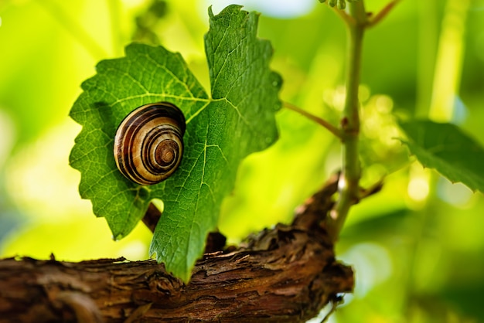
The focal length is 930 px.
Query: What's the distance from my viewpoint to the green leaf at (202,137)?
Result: Roughly 9.3 in from the viewpoint.
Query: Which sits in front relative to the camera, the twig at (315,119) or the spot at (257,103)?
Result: the spot at (257,103)
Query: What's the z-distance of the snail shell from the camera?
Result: 9.6 in or so.
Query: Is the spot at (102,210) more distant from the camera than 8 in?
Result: Yes.
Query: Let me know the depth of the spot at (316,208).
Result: Around 10.9 in.
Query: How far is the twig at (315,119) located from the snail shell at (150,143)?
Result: That's roughly 1.9 in.
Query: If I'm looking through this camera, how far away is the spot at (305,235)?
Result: The camera is 10.1 in from the spot at (305,235).
